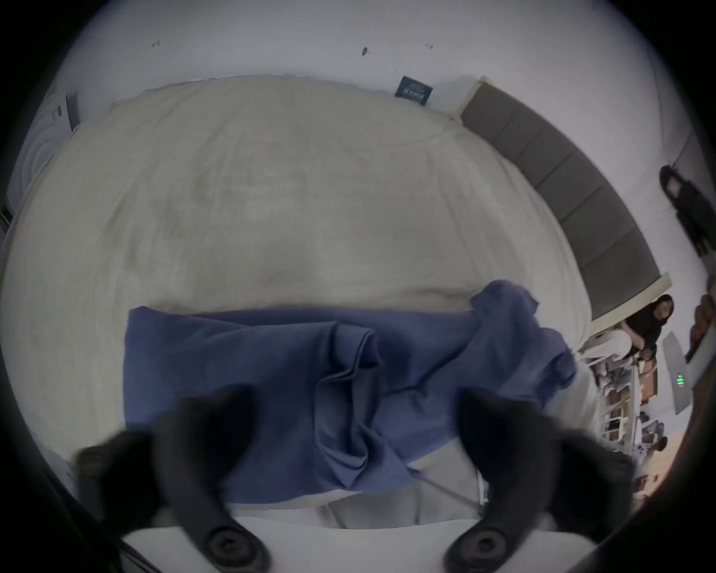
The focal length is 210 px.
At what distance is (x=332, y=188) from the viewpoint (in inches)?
9.53

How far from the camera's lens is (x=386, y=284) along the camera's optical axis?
0.210m

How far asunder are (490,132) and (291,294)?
107.2cm

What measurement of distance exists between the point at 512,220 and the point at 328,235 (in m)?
0.449

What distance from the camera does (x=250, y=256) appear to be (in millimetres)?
173

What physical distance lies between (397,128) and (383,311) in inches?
18.16

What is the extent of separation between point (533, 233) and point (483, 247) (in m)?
0.286

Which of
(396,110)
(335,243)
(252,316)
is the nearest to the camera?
(252,316)

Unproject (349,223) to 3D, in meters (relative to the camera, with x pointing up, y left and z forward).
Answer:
(0.070, 0.010, 0.227)

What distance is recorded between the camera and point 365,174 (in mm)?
276

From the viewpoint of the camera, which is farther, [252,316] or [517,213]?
[517,213]

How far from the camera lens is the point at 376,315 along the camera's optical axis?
0.584 feet

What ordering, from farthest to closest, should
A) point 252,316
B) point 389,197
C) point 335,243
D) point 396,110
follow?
point 396,110 → point 389,197 → point 335,243 → point 252,316

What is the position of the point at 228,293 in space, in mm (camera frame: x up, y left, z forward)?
(-4, 107, 153)

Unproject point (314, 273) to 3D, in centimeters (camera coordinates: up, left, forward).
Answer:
(1.3, 4.0, 18.9)

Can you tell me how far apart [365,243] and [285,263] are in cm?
8.8

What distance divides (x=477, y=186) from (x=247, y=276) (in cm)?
48.9

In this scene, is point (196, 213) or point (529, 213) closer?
point (196, 213)

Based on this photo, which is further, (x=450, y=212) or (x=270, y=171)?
(x=450, y=212)

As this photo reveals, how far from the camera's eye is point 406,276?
0.732ft

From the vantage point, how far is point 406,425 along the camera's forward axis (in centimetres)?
13.9

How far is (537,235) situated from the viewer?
1.392ft

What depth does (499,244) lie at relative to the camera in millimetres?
329
